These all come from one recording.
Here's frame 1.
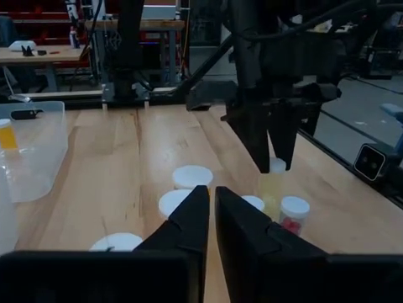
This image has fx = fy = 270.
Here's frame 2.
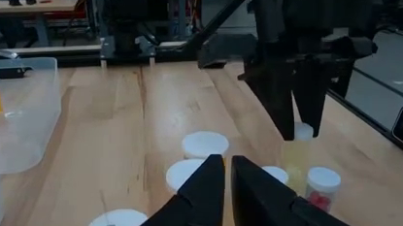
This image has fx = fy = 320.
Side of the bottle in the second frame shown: right.
